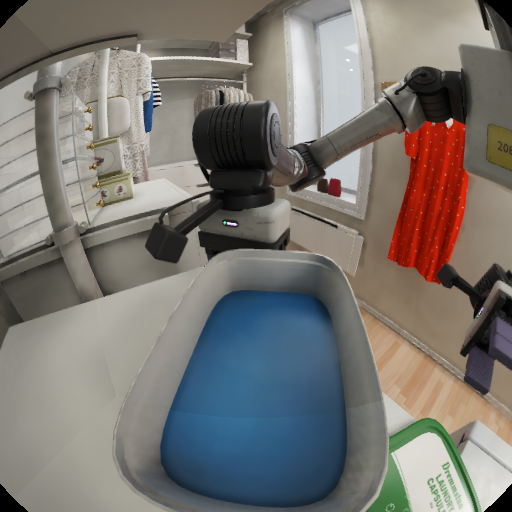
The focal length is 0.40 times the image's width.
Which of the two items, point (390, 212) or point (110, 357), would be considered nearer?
point (110, 357)

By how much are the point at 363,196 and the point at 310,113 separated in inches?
40.07

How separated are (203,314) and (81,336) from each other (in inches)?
8.89

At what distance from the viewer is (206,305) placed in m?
0.15

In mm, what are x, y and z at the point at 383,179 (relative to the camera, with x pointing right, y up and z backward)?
(822, 493, -1093)

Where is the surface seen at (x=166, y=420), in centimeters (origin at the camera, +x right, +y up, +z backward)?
(-4.9, -9.0, -8.0)

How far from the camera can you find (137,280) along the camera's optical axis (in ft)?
1.29

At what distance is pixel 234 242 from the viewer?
215 millimetres

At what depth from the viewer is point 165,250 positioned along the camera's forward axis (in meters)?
0.14

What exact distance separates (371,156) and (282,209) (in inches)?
51.07

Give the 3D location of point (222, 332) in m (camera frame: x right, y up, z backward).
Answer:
(-0.024, -0.056, -0.142)

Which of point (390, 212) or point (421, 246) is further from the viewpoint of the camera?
point (390, 212)

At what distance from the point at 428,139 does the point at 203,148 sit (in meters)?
1.21

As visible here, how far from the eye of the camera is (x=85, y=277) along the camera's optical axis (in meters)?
0.28

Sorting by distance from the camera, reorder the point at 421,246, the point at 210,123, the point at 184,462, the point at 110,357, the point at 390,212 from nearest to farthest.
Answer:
the point at 184,462 → the point at 210,123 → the point at 110,357 → the point at 421,246 → the point at 390,212

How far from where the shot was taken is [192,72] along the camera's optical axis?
61.06 inches

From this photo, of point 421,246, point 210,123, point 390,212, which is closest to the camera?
point 210,123

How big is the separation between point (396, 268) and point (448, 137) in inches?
35.57

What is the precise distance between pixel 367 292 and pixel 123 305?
5.314 feet

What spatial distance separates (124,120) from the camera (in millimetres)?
689

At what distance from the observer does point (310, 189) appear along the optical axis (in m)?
1.75

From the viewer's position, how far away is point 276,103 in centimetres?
166.7

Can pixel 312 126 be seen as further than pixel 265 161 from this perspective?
Yes
